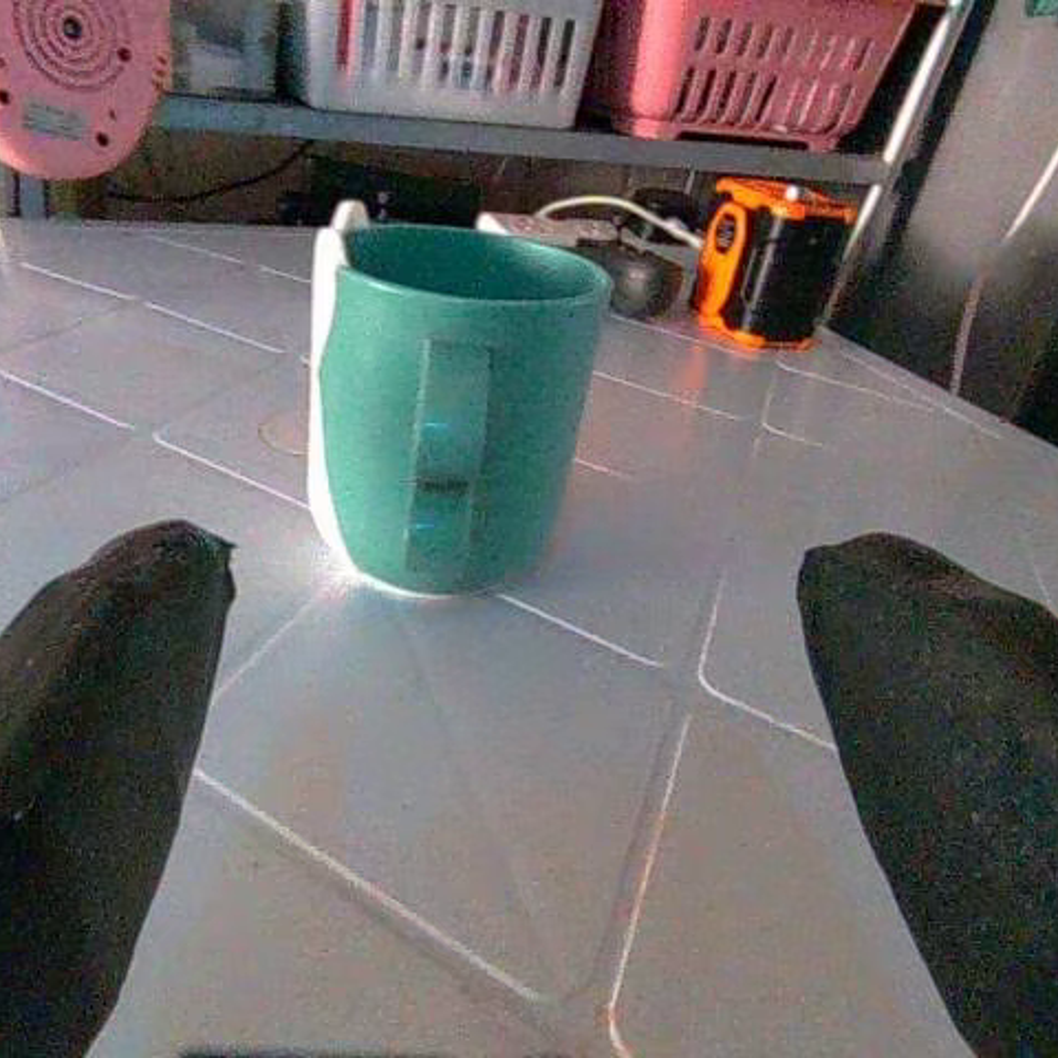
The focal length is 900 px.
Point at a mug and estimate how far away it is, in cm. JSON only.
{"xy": [446, 408], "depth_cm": 22.2}
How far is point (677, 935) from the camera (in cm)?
17.6
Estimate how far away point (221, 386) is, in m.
0.392
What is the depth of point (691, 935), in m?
0.176
